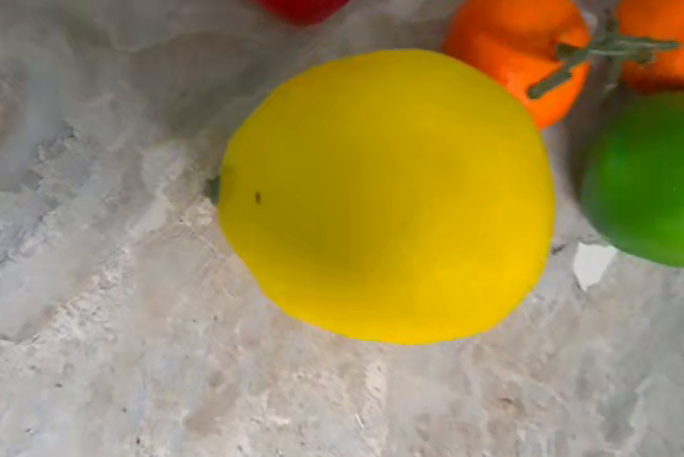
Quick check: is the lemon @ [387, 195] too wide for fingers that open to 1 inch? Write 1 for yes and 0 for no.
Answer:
1
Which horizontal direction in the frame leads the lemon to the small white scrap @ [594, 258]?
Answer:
right
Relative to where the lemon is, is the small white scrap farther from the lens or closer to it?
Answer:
farther
